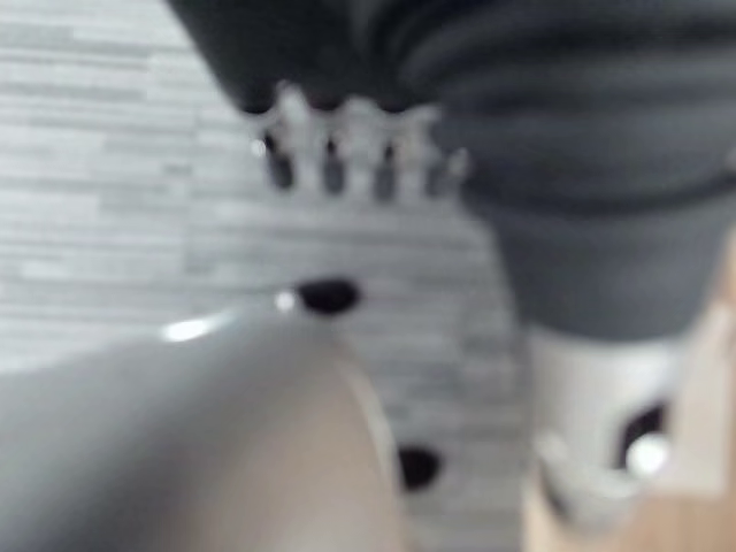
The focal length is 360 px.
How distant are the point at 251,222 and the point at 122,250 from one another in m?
0.189

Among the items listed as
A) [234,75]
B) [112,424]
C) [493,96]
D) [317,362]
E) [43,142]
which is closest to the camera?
[493,96]

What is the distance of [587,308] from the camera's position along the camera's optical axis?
9.7 cm

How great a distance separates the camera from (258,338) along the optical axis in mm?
192

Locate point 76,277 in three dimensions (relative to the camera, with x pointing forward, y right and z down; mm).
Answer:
(526, -435, -28)

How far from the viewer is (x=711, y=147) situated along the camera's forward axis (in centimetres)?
6.6

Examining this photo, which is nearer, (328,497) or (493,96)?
(493,96)

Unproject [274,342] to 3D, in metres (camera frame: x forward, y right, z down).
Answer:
(0.193, -0.054, 0.024)

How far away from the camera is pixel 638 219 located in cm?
7.5

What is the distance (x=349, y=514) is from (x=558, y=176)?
5.28 inches

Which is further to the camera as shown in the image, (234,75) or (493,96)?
(234,75)

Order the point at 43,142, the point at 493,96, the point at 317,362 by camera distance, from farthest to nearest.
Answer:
1. the point at 43,142
2. the point at 317,362
3. the point at 493,96

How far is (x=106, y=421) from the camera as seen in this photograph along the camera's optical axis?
0.133 meters

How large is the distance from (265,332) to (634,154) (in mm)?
176

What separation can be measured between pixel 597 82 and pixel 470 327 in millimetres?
543

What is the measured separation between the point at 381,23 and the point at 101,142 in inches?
25.64

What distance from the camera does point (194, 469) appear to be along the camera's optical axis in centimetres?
12.1

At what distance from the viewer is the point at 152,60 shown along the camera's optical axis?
55.1cm

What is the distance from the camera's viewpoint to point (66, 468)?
0.374 ft

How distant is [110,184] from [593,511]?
669 millimetres

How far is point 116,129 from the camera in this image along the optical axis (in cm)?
54.1

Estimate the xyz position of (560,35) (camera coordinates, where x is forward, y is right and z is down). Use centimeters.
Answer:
(5.3, 2.7, -3.9)
